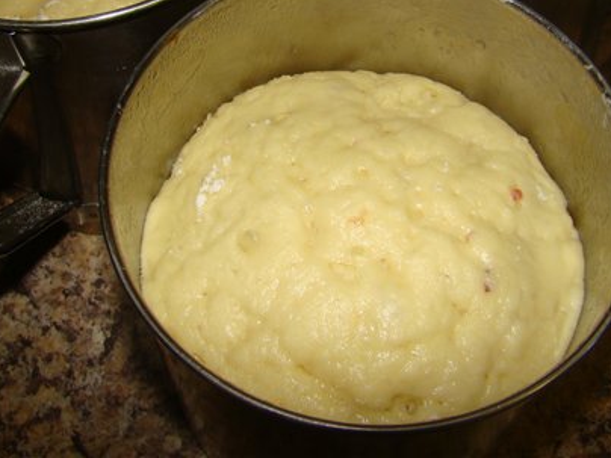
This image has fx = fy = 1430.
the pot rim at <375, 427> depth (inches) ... 11.9
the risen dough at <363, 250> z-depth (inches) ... 14.7
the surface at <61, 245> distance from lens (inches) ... 17.4
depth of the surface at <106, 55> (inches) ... 15.1
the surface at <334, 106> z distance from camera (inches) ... 16.0
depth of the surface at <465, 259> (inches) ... 14.7
